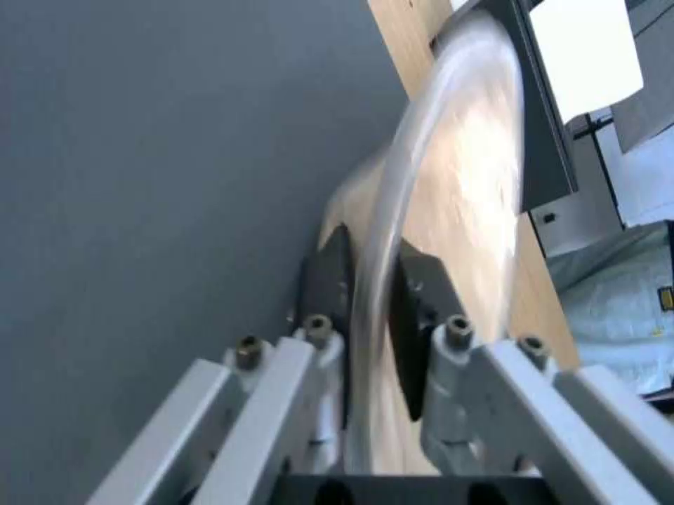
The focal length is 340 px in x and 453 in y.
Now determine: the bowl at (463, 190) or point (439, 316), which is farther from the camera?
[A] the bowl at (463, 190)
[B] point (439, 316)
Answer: [A] the bowl at (463, 190)
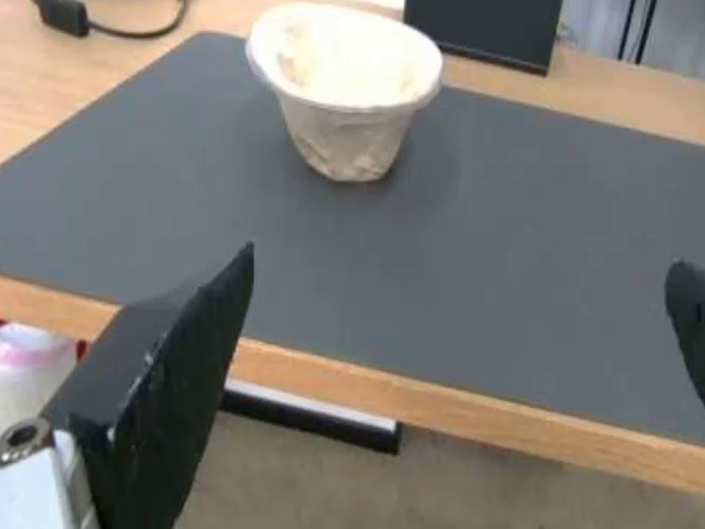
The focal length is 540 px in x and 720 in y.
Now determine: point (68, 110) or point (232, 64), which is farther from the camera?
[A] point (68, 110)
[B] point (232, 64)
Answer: [B] point (232, 64)
